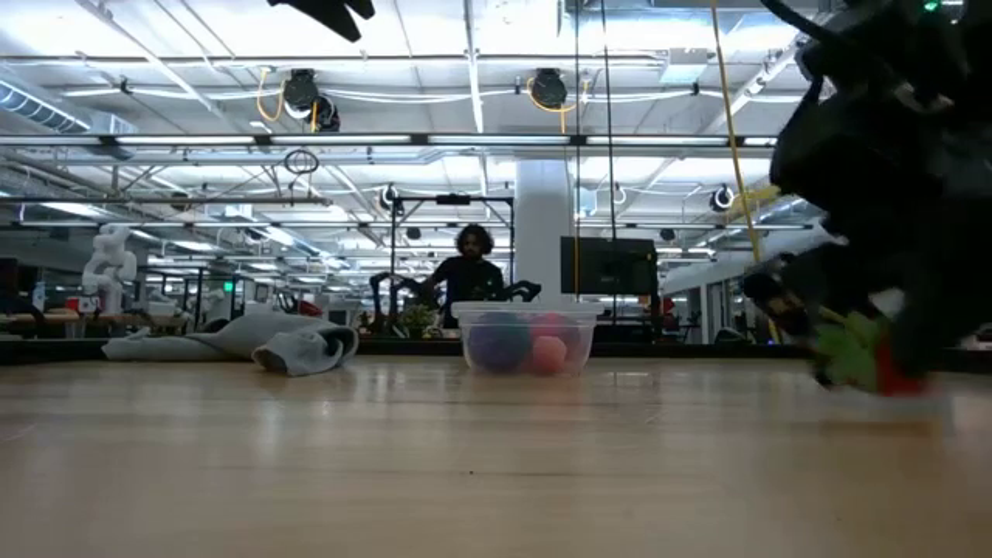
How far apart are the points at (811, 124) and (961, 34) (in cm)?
18.1
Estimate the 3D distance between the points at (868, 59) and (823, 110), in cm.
5.2
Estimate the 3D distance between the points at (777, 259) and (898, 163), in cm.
7.9
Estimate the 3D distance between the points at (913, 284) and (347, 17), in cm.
47.8
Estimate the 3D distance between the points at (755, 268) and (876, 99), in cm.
11.4
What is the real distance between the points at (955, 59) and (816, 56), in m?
0.06
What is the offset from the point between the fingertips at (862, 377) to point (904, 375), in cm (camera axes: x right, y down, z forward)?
0.5, -0.4, -1.6
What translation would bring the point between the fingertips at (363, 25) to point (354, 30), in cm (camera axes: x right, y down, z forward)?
-1.4, -0.6, 2.0
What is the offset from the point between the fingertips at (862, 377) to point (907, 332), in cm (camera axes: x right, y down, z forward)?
0.9, -2.1, -1.3
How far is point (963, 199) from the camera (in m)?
0.21
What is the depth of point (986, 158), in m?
0.26
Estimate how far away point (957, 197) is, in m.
0.21
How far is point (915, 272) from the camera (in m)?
0.22
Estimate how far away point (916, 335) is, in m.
0.21
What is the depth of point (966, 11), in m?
0.34
